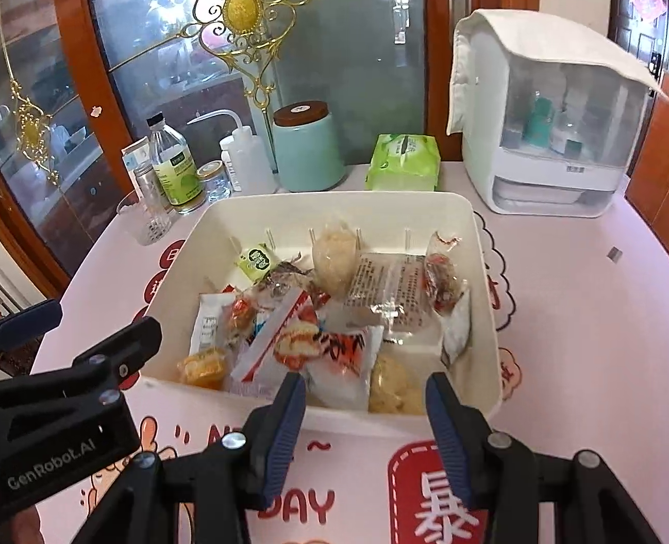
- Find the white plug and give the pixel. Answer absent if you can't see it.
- absent
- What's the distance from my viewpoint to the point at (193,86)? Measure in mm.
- about 474 millimetres
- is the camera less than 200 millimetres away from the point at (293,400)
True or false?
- true
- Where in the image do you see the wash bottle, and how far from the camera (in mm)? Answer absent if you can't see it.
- (246,160), 476 millimetres
